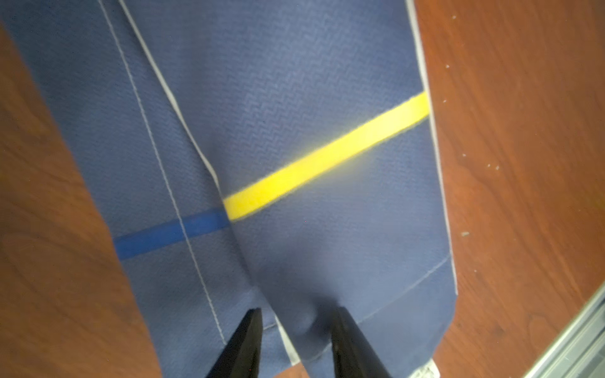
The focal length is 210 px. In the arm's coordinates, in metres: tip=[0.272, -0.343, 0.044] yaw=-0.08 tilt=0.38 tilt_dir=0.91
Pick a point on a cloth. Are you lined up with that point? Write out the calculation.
Cloth: pixel (280, 75)
Going straight down, the gripper lands at: (288, 274)
Error right in the image ≈ -0.008 m
Error up in the image ≈ 0.089 m
Image right, in the arm's axes = (cos(yaw), sin(yaw)) = (cos(-0.08), sin(-0.08)) = (0.997, -0.080)
Image up, in the arm's axes = (-sin(yaw), cos(yaw)) = (0.080, 0.997)
Move = error right × image right + error up × image up = -0.008 × (0.997, -0.080) + 0.089 × (0.080, 0.997) = (-0.001, 0.089) m
Goal = tip + move = (0.272, -0.343) + (-0.001, 0.089) = (0.271, -0.254) m
Distance to move = √((-0.001)² + 0.089²) = 0.089 m
Lined up (within 0.02 m)? 0.089 ≥ 0.02, so no
